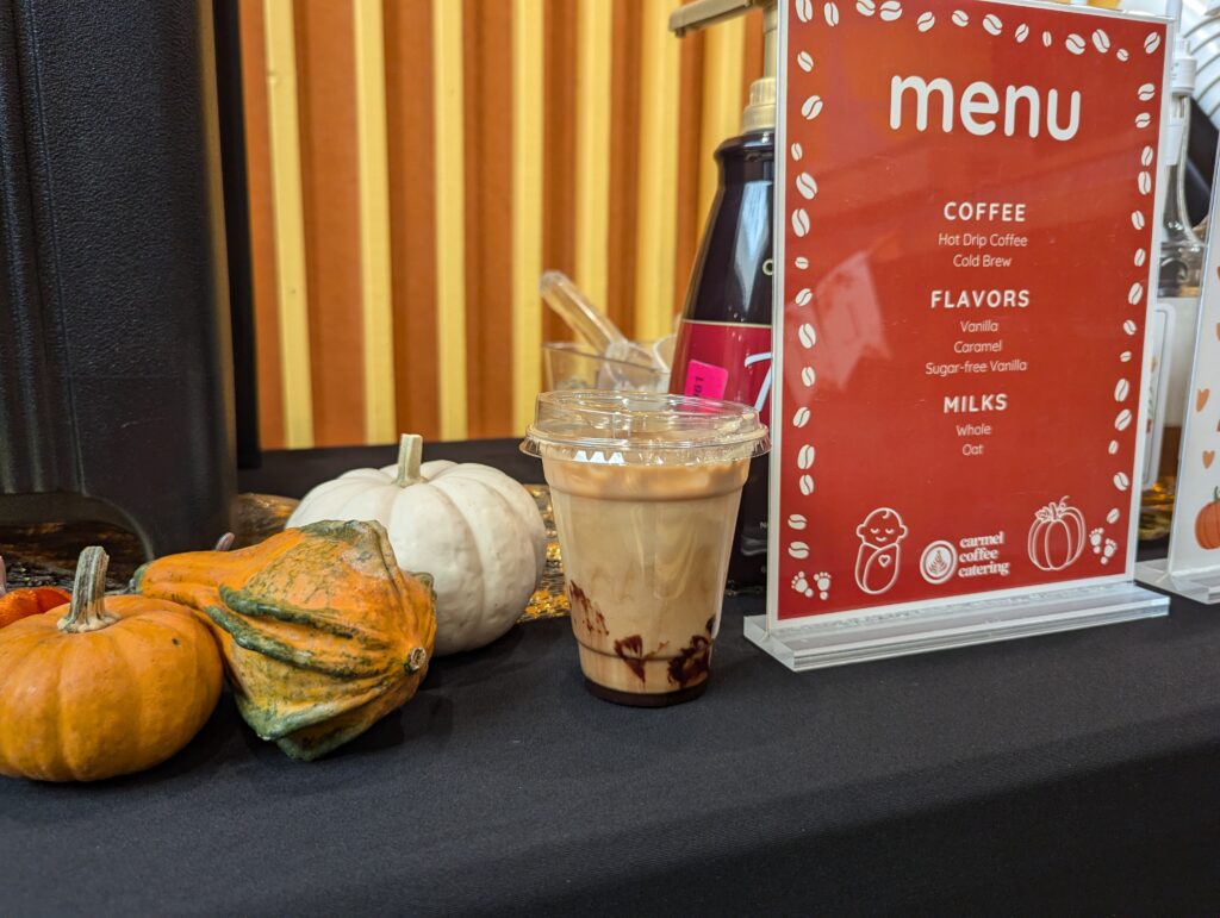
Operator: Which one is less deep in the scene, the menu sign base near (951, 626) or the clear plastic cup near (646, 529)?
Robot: The clear plastic cup.
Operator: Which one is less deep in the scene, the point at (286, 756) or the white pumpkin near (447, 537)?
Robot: The point at (286, 756).
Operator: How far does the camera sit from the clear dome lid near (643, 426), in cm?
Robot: 51.3 cm.
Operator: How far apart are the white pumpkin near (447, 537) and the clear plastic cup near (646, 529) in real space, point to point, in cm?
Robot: 10.0 cm.
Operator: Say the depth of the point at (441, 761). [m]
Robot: 0.475 m.
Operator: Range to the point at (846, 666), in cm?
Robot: 56.2 cm.
